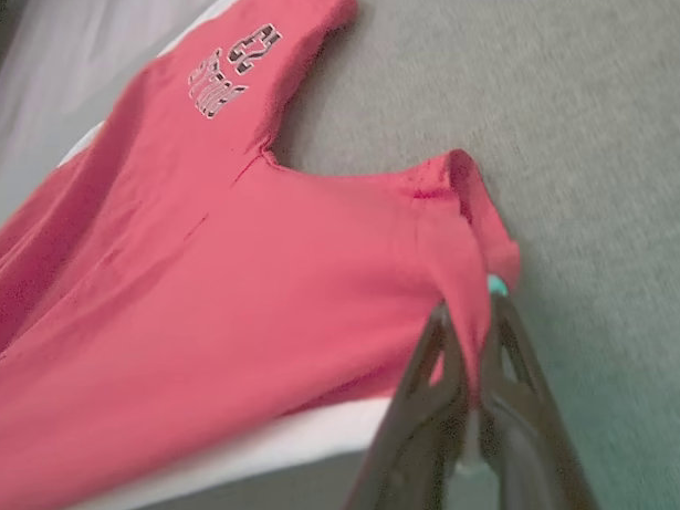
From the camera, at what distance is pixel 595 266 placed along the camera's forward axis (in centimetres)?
16.5

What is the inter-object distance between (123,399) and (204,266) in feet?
0.20

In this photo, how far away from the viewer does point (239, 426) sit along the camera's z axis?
0.19 m

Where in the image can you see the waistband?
(472,316)

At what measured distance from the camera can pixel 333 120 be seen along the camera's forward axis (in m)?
0.27

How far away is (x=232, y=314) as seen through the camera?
21.7 centimetres

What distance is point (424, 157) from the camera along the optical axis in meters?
0.22

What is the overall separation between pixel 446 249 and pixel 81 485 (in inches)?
5.97

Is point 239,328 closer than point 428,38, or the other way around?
point 239,328

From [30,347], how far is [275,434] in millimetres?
155

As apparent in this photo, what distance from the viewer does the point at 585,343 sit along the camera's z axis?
160mm

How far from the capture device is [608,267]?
16.2cm

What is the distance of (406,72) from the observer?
248 mm

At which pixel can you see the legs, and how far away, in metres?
(247, 61), 0.318 metres

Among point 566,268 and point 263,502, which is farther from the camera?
point 263,502

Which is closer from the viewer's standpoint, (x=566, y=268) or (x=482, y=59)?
(x=566, y=268)

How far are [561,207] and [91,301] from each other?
0.712ft

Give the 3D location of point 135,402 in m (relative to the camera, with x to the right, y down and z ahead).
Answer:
(-0.073, 0.054, 0.218)

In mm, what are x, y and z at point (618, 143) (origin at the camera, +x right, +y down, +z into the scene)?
(94, -39, 172)
